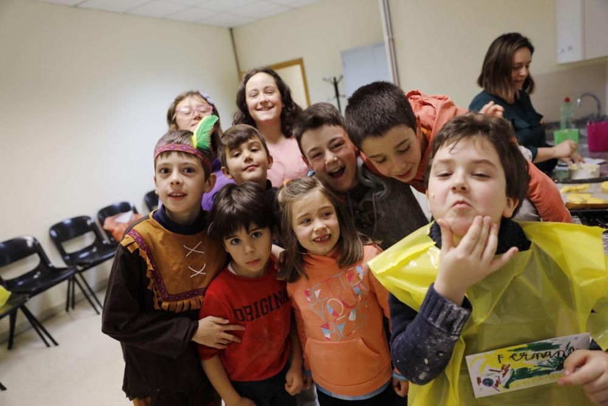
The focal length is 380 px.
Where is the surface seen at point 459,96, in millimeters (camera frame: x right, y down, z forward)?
(1455, -996, 3518)

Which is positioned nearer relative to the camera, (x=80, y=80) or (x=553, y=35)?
(x=553, y=35)

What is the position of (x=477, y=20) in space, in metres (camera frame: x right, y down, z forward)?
(1.52, -1.60, 3.30)

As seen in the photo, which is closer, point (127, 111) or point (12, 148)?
point (12, 148)

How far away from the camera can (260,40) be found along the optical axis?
6367 mm

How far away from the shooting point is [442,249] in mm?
716

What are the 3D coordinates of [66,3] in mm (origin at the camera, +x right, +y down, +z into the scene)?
(-2570, -2159, 4066)

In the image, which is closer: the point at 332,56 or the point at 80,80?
the point at 80,80

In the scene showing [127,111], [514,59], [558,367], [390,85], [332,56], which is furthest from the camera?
[332,56]

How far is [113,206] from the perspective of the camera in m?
4.45

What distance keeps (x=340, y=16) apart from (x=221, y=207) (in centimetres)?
514

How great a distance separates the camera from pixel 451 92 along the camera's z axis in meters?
3.48

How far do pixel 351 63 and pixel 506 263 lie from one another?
506 cm

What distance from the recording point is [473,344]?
31.3 inches

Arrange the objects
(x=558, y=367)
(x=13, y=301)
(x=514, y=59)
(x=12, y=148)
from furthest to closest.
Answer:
(x=12, y=148) → (x=13, y=301) → (x=514, y=59) → (x=558, y=367)

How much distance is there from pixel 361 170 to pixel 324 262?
38 cm

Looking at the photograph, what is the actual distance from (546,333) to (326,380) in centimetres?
68

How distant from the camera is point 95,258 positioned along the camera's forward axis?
12.6 feet

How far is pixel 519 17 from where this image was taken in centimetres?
322

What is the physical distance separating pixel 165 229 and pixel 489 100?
1858 mm

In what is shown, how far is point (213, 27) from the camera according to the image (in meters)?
6.22

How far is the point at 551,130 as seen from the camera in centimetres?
329

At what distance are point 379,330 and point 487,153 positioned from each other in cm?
67
